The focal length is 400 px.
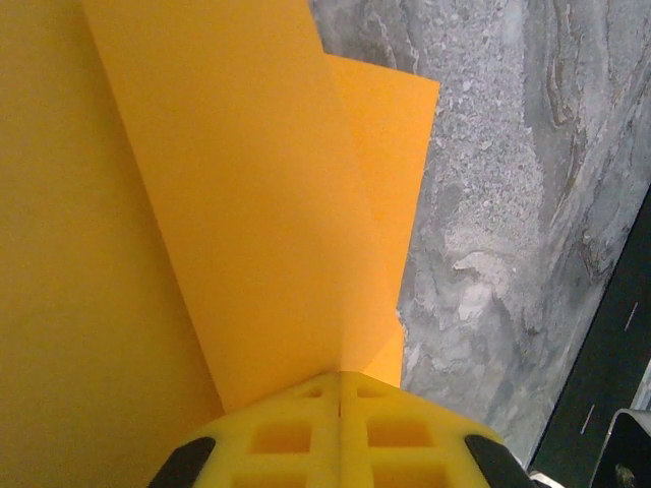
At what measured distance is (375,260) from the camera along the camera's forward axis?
3.26 inches

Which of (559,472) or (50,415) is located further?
(559,472)

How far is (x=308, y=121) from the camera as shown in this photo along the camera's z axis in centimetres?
6.4

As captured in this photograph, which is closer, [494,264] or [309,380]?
[309,380]

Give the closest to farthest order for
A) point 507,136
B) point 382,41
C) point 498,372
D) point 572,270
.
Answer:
1. point 382,41
2. point 507,136
3. point 498,372
4. point 572,270

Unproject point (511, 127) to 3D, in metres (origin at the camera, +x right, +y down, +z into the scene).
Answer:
(0.060, -0.039, 0.132)

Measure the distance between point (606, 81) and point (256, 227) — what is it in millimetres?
194

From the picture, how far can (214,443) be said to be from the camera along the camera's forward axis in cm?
6.2

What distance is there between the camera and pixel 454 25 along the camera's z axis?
0.098m

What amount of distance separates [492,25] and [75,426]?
13.2 centimetres

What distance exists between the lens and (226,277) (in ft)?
0.213

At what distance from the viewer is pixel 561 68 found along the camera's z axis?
0.477 feet

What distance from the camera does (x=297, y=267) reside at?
7.1cm

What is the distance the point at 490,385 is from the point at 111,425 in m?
0.172

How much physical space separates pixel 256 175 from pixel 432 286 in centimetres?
8.1

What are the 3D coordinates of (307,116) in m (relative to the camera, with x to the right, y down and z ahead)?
(-0.004, -0.021, 0.064)

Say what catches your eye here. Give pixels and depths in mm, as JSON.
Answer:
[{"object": "paper", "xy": [244, 204], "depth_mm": 62}]

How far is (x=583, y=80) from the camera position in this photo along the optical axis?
162 millimetres
